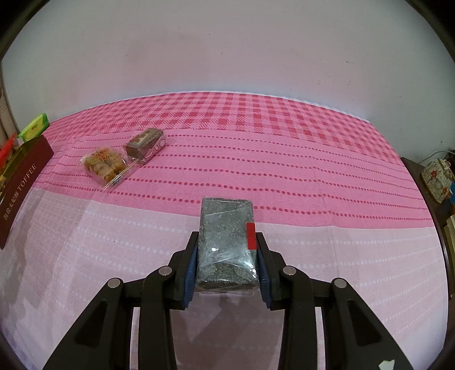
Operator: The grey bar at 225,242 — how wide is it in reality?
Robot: 3.3 cm.
